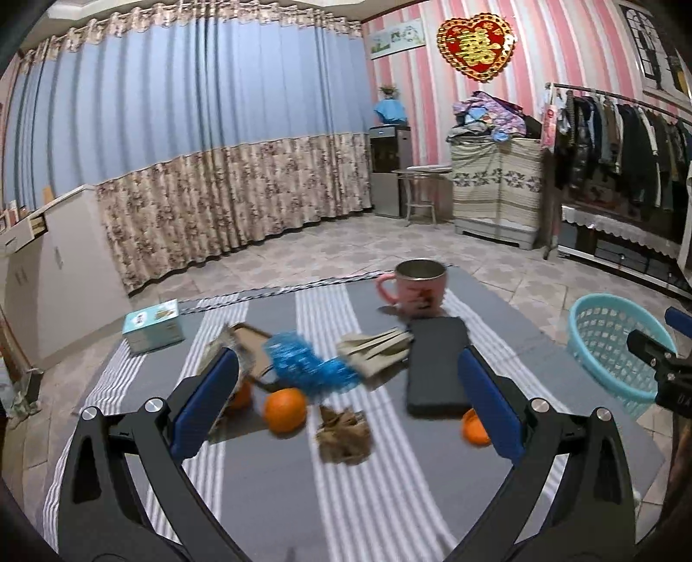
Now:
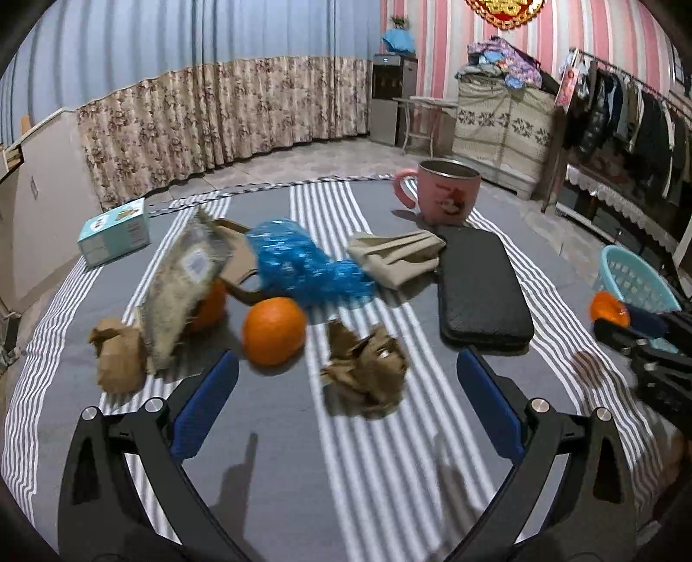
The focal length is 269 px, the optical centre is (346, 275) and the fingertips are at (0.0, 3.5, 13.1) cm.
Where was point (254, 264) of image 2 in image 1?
[270, 363]
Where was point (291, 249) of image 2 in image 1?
[295, 355]
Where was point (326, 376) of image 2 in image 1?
[319, 438]
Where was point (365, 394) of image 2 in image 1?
[344, 449]
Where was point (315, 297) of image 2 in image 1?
[313, 387]
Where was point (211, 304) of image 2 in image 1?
[241, 393]
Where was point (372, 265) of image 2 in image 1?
[353, 361]
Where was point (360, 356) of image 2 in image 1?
[336, 425]
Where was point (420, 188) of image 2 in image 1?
[397, 290]
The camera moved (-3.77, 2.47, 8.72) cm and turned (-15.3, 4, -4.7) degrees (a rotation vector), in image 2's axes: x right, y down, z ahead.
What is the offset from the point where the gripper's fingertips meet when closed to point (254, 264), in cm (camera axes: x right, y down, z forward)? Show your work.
Match in image 1: (270, 363)
Lens distortion: too large to triangulate
Depth ≈ 24.6 cm
Right of the camera ≈ -8.8 cm
Down from the camera ≈ -1.1 cm
From the fingertips = (right, down, depth) - fingertips = (-8.8, -1.1, 24.6) - (0.0, 3.5, 13.1) = (-8.8, -4.6, 11.5) cm
Would the fingertips close on that exact spot? no
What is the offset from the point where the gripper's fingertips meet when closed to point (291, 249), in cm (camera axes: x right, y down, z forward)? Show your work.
Match in image 1: (295, 355)
Lens distortion: too large to triangulate
Depth ≈ 19.3 cm
Right of the camera = (x - centre x) · depth / focal length = (291 - 346) · 19.3 / 269 = -3.9 cm
Down from the camera = (y - centre y) · depth / focal length = (249 - 275) · 19.3 / 269 = -1.9 cm
From the fingertips = (right, down, depth) - fingertips = (-3.9, -1.9, 19.3) - (0.0, 3.5, 13.1) = (-3.9, -5.4, 6.2) cm
Would the fingertips close on that exact spot? no
